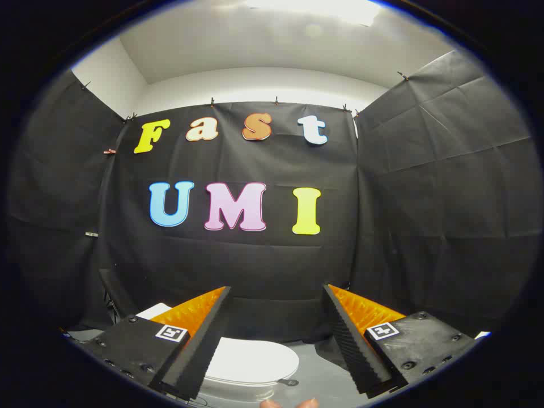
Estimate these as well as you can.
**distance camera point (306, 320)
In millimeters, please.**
about 957 millimeters

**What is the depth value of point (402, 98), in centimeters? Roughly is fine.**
about 66 centimeters

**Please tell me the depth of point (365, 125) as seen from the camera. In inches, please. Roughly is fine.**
about 41 inches

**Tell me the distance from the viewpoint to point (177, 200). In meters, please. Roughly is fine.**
about 1.05 meters

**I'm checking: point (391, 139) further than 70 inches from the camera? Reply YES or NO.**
NO

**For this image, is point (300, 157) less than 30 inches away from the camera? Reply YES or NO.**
NO

